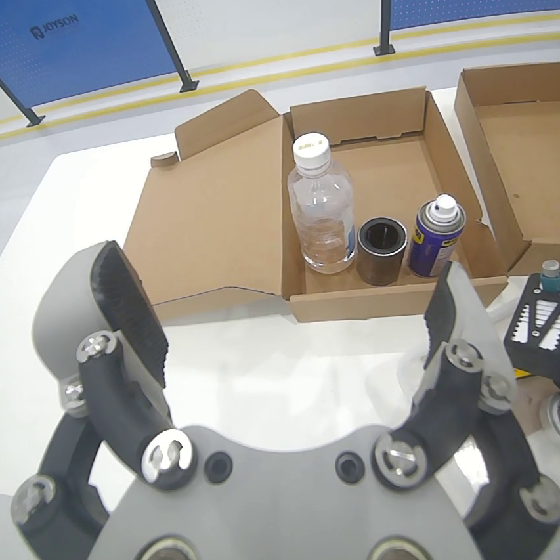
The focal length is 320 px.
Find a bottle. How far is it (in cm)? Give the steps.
Location: (318, 184)
Edges: (291, 207), (352, 198)
Apparent size = sqrt((352 - 291)^2 + (207 - 198)^2) = 62 px
Real size: about 6.1 cm
Distance = focal length * real size / apparent size = 320 * 6.1 / 62 = 31.5 cm
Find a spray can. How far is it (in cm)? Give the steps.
Location: (440, 220)
Edges: (415, 227), (454, 244)
Apparent size = sqrt((454 - 415)^2 + (244 - 227)^2) = 43 px
Real size: about 4.0 cm
Distance = focal length * real size / apparent size = 320 * 4.0 / 43 = 29.8 cm
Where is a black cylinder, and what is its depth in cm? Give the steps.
Location: (382, 239)
Edges: (358, 250), (404, 252)
Apparent size = sqrt((404 - 358)^2 + (252 - 250)^2) = 46 px
Real size: about 4.5 cm
Distance = focal length * real size / apparent size = 320 * 4.5 / 46 = 31.3 cm
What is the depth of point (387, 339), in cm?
33.9
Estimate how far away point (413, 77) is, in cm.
196.0
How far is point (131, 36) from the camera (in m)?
2.15
